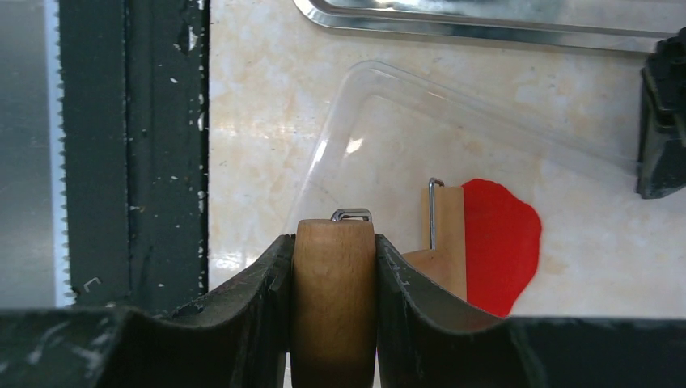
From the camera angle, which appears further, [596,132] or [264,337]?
[596,132]

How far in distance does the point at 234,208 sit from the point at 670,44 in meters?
0.306

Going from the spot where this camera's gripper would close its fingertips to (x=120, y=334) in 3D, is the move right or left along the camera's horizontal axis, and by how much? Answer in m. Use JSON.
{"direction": "left", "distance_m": 0.018}

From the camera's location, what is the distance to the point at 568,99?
26.1 cm

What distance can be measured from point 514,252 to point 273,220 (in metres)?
0.191

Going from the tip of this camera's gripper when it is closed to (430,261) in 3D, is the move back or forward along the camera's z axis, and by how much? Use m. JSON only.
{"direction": "forward", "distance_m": 0.098}

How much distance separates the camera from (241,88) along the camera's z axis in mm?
277

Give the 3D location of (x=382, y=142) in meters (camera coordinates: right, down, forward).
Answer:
(0.030, -0.042, 0.273)

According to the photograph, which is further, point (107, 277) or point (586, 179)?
point (107, 277)

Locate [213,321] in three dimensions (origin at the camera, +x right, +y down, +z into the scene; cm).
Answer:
(-2.4, 2.3, 6.3)

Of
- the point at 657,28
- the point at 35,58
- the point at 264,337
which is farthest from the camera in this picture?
the point at 35,58

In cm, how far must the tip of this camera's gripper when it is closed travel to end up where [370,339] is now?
4.7

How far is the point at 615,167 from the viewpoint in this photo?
0.262 meters

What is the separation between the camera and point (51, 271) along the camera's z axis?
295 millimetres

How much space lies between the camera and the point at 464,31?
0.851ft

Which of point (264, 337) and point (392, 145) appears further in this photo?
point (392, 145)

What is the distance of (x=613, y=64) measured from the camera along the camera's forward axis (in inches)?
10.10

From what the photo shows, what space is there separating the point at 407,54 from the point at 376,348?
8.75 inches

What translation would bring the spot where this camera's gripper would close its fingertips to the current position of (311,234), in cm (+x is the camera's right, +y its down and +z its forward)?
(-0.6, -0.8, -3.7)

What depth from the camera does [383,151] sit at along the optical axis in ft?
0.897

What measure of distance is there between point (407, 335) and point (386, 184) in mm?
207

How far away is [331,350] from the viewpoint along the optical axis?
10.6 centimetres

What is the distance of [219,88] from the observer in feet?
0.911

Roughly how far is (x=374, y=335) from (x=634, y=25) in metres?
0.297

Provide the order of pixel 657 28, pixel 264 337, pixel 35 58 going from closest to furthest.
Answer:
pixel 264 337 < pixel 657 28 < pixel 35 58

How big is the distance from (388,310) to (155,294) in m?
0.263

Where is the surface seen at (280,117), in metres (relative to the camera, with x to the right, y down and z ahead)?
(-0.050, -0.062, 0.277)
